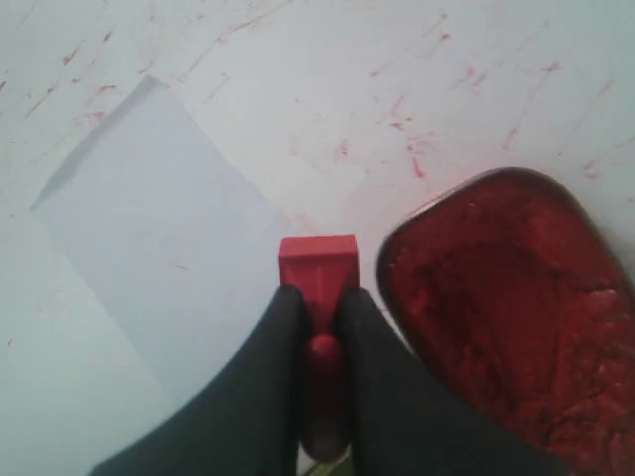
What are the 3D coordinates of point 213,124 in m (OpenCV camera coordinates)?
(-0.049, -0.045, 0.234)

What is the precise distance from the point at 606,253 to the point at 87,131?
24.1 centimetres

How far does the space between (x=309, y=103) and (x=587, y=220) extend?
12.2 centimetres

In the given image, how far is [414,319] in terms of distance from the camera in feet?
0.64

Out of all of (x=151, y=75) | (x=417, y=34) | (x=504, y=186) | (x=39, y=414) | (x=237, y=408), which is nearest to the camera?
(x=237, y=408)

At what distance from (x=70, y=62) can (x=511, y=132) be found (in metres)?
0.22

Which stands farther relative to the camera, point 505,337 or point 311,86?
point 311,86

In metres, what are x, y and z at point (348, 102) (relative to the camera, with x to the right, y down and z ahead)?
(0.014, -0.051, 0.217)

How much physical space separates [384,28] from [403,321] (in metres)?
0.12

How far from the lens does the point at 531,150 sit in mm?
199

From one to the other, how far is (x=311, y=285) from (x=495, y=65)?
138 mm

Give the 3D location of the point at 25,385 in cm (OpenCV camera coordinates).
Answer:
(-15.7, 9.1, 26.7)

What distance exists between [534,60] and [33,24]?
24.9 cm

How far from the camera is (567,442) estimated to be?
19.2 cm

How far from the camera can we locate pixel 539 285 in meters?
0.19

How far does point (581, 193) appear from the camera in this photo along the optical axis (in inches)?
7.67

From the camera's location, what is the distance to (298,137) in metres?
0.22

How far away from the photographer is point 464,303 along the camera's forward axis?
0.642 ft

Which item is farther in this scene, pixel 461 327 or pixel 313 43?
pixel 313 43

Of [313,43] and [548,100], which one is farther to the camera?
[313,43]

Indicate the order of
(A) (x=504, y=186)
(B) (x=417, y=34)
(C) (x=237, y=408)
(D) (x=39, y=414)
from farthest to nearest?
(D) (x=39, y=414) → (B) (x=417, y=34) → (A) (x=504, y=186) → (C) (x=237, y=408)

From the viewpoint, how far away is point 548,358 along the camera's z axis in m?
0.20

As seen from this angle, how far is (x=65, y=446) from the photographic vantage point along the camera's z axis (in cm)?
26.2
